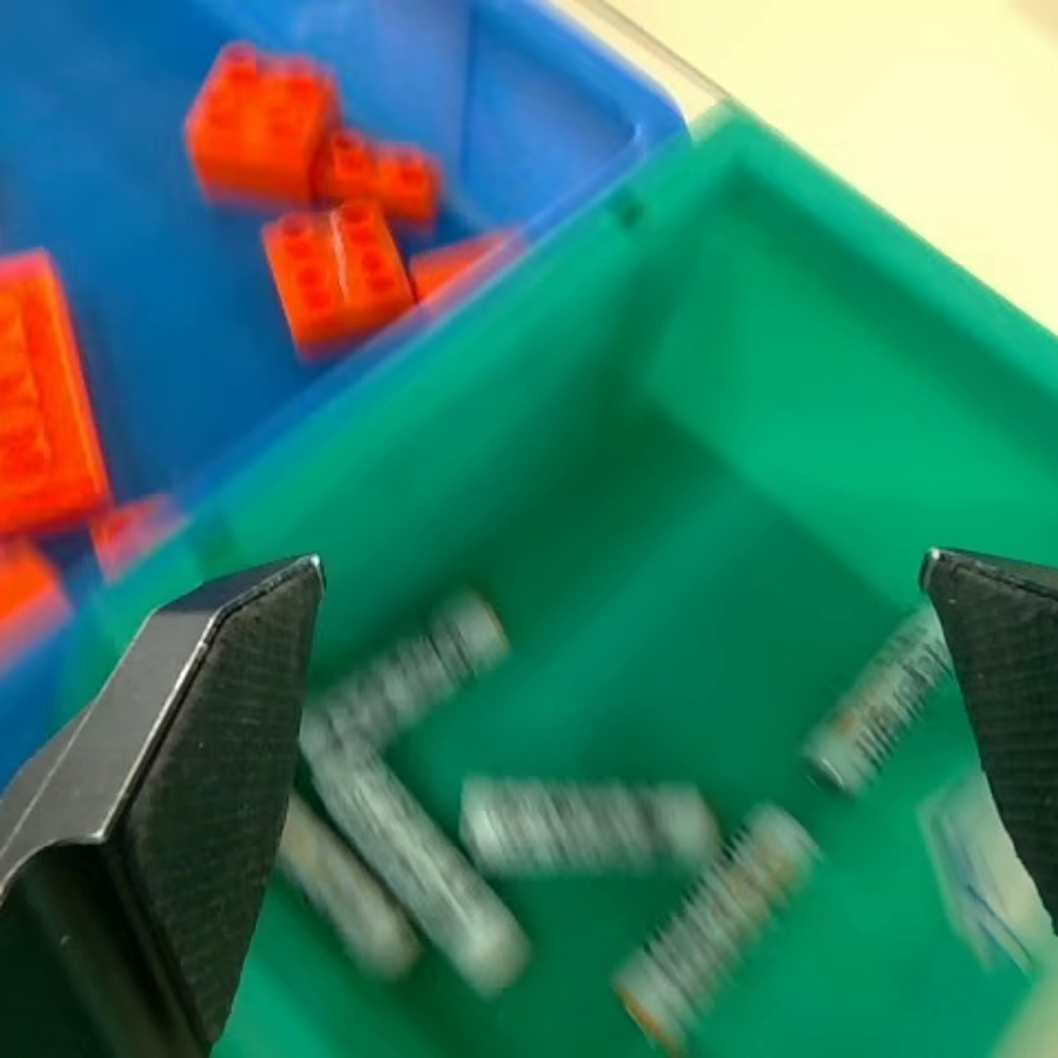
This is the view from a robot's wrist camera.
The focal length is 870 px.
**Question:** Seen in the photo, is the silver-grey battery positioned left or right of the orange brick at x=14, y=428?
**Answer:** Right

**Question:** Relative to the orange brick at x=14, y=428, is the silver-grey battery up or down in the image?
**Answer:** Down

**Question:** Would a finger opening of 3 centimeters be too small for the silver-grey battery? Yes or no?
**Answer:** No

